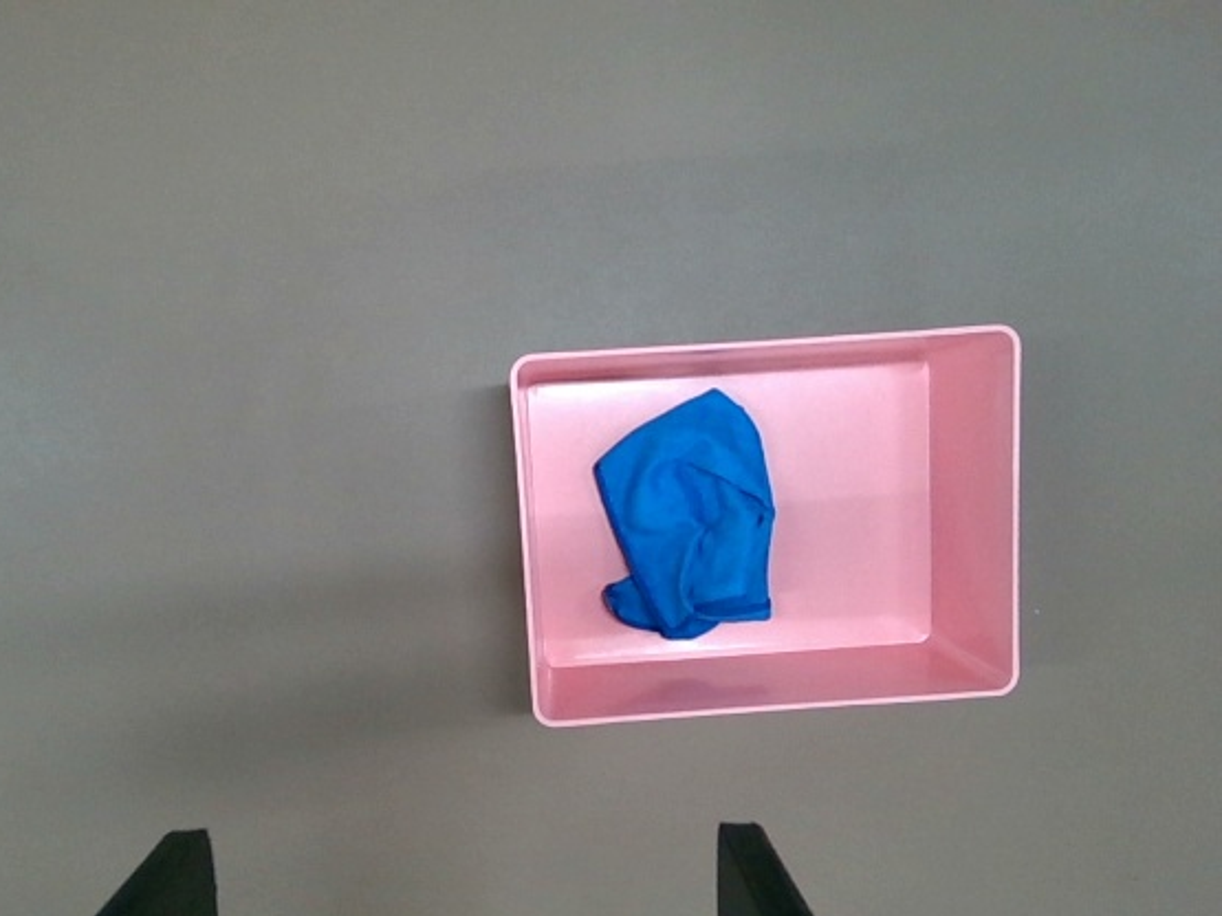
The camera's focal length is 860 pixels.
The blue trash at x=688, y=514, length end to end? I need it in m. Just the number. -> 0.168
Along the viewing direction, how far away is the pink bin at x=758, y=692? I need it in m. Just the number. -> 0.592
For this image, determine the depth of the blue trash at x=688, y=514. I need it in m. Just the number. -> 0.619
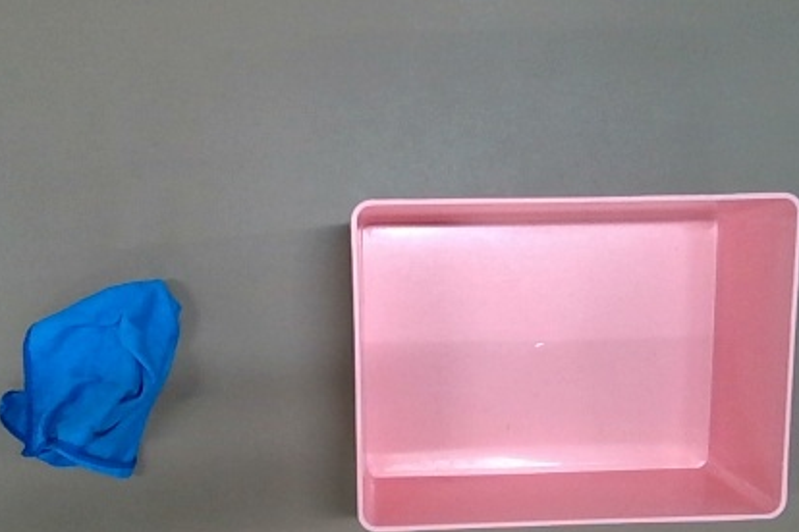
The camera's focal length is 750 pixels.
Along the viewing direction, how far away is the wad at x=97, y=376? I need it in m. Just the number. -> 0.584
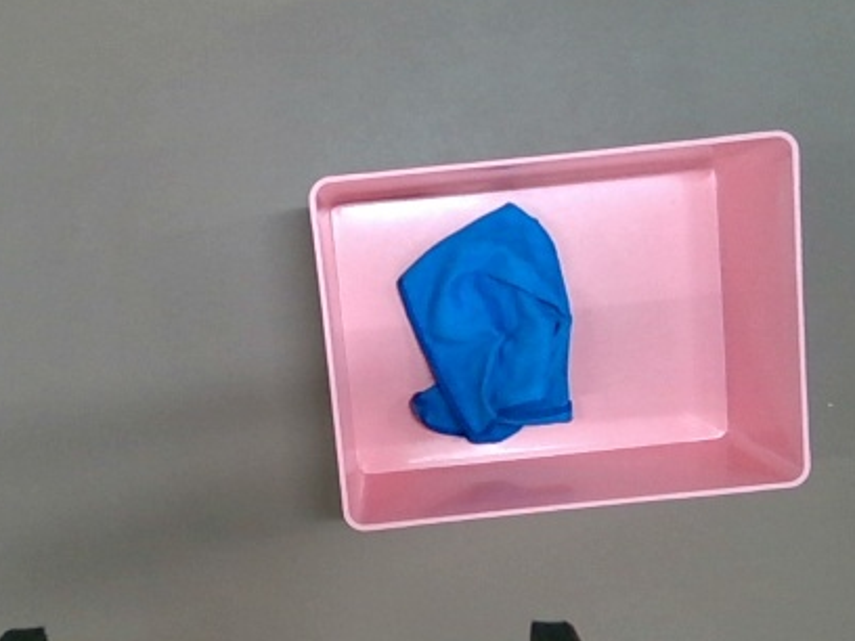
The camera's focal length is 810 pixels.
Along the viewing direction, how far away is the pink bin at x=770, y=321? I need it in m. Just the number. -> 0.568
